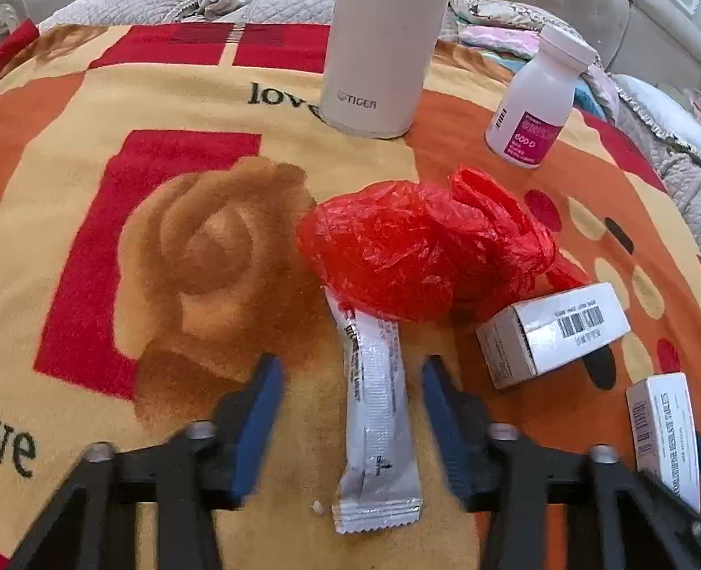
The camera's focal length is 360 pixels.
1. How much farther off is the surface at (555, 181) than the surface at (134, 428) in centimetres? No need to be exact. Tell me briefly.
Looks like 13 cm.
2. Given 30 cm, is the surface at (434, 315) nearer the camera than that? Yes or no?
yes
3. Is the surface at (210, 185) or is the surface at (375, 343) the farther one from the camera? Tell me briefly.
The surface at (210, 185) is deeper.
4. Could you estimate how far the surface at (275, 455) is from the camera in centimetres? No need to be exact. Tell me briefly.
Looks like 11 cm.
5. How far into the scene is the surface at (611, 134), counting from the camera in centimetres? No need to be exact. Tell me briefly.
Around 34 cm.
